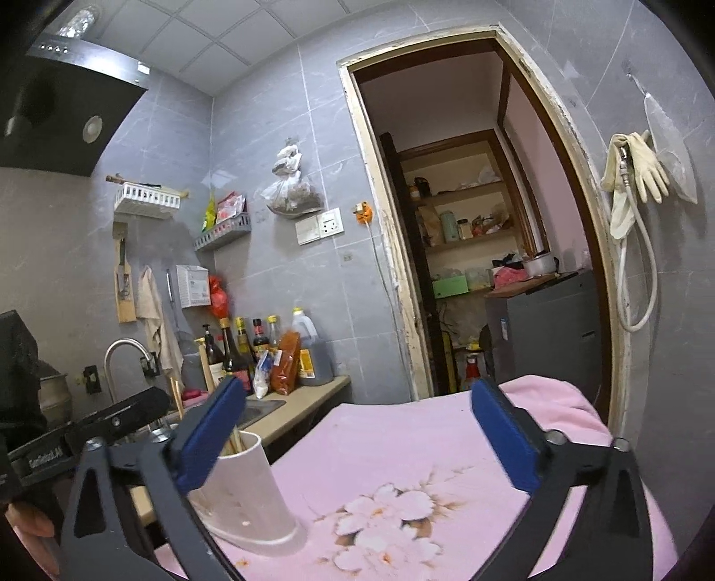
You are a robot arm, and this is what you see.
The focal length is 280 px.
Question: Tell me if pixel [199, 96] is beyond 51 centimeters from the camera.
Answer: Yes

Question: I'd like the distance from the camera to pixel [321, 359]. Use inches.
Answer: Approx. 33.2 inches

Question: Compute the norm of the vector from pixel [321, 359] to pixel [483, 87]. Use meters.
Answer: Approx. 2.079 meters

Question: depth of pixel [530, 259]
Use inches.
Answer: Approx. 50.3 inches

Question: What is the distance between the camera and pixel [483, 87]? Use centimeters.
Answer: Approx. 138.4 centimeters

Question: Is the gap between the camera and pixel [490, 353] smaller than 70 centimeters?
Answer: No

